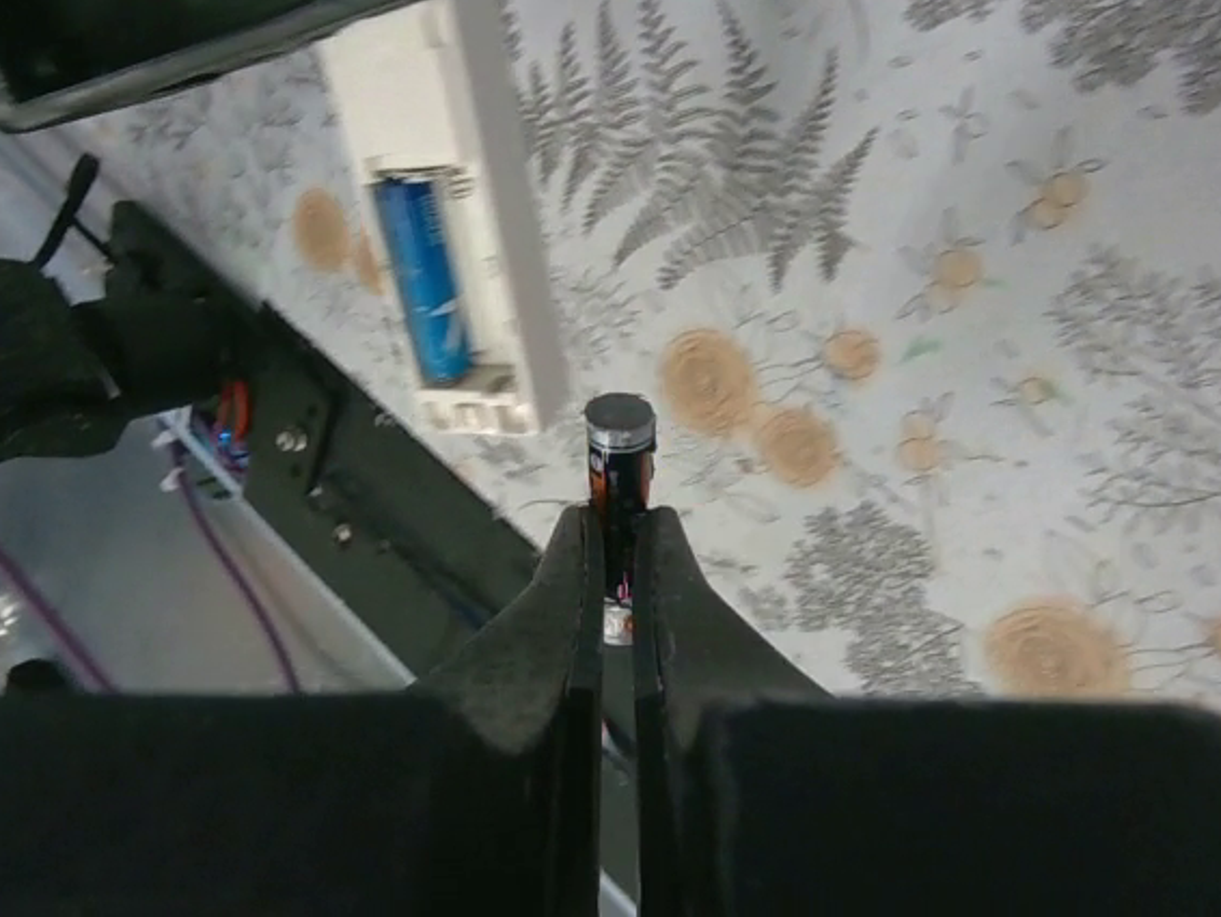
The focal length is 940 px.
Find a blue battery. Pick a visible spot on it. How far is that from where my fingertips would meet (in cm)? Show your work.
Where the fingertips would meet: pixel (622, 524), depth ≈ 14.9 cm
Blue battery: pixel (406, 199), depth ≈ 18.1 cm
Forward = object depth - fingertip depth = 18.1 - 14.9 = 3.2 cm
Right of the fingertips ≈ -4.2 cm
Down from the fingertips ≈ -5.9 cm
Straight-line distance = √(forward² + right² + down²) = √(3.2² + (-4.2)² + (-5.9)²) = 7.9 cm
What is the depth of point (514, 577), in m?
0.42
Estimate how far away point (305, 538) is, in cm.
50.2
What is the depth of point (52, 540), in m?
0.70
